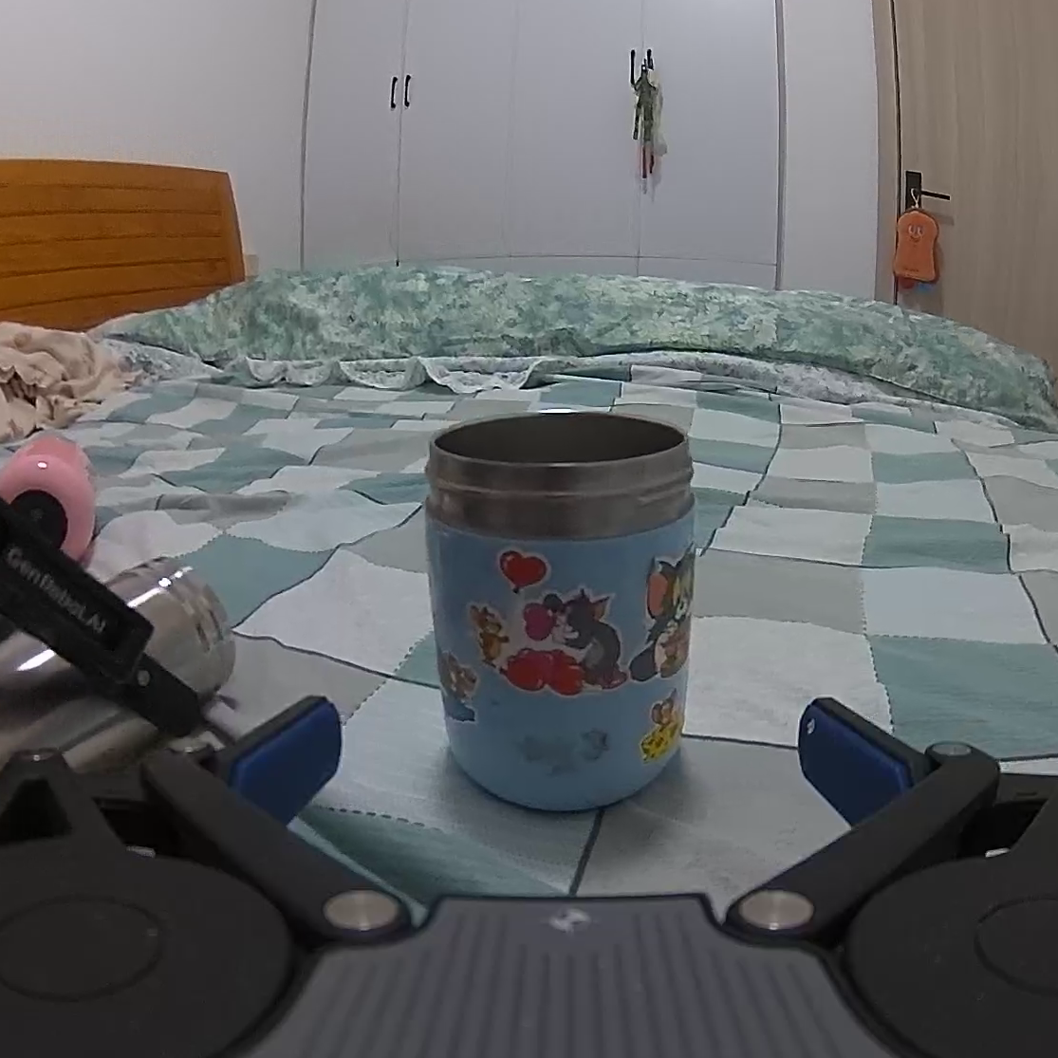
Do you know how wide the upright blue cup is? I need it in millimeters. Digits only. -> 76
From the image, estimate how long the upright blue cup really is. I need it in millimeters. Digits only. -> 132
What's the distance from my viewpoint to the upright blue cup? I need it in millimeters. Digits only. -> 185
